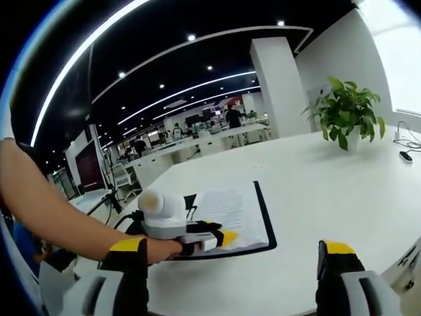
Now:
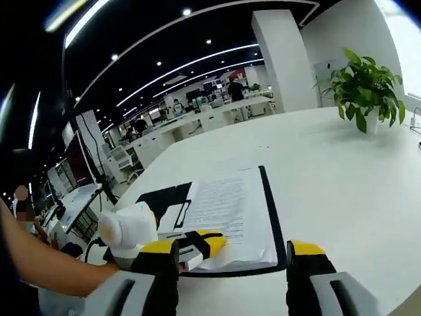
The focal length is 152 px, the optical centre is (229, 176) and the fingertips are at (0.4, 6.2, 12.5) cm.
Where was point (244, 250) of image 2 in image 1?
[243, 236]
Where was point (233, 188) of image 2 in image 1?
[232, 197]
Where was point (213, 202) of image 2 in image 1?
[215, 207]
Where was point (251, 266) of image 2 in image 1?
[250, 247]
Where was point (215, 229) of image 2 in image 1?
[218, 224]
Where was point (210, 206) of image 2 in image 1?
[213, 210]
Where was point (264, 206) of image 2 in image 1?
[258, 209]
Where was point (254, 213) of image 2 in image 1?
[250, 213]
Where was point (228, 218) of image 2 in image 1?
[229, 217]
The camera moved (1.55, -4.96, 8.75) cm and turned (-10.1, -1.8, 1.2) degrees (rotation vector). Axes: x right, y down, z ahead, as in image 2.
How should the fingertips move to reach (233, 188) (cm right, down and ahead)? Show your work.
In image 1: (232, 197)
Lens distortion: small
With the camera's turn undone = (232, 197) rotated by (10.1, 1.8, -1.2) degrees = (237, 170)
Disparity in y = 170 - 188 = -18 px
Pixels from centre = 170 - 176 = -6 px
Depth = (focal length * move down - pixels from centre * move ahead) / disparity = (152 * (-4.96) - (-6) * 8.75) / (-18) = (-753.92 - (-52.5)) / (-18) = -701.42 / (-18) = 39.0 cm
Right of the camera = (x - centre x) * depth / focal length = (233 - 229) * 39.0 / 152 = 1.0 cm
Down from the camera = (y - centre y) * depth / focal length = (188 - 176) * 39.0 / 152 = 3.1 cm
Offset = (right, down, depth) - fingertips = (1.0, 3.1, 39.0) - (0.4, 6.2, 12.5) = (0.6, -3.1, 26.5) cm
Would the fingertips close on that exact spot? no
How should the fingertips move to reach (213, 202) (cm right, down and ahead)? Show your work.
In image 1: (215, 207)
Lens distortion: small
With the camera's turn undone = (215, 207) rotated by (10.1, 1.8, -1.2) degrees = (220, 180)
Disparity in y = 180 - 202 = -22 px
Pixels from centre = 180 - 176 = 4 px
Depth = (focal length * move down - pixels from centre * move ahead) / disparity = (152 * (-4.96) - 4 * 8.75) / (-22) = (-753.92 - 35) / (-22) = -788.92 / (-22) = 35.9 cm
Right of the camera: about -4.0 cm
Down from the camera: about 6.1 cm
Offset = (right, down, depth) - fingertips = (-4.0, 6.1, 35.9) - (0.4, 6.2, 12.5) = (-4.4, -0.1, 23.4) cm
Would the fingertips close on that exact spot? no
